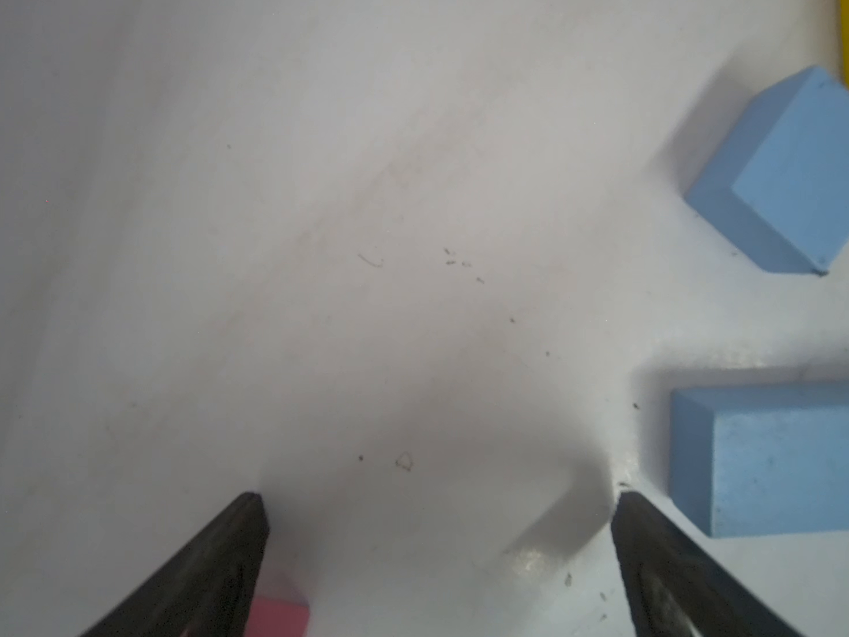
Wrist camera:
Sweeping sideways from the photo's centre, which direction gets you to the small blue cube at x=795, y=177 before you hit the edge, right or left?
right
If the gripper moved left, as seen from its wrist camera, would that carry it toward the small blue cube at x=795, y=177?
no
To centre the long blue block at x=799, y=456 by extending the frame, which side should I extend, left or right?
right
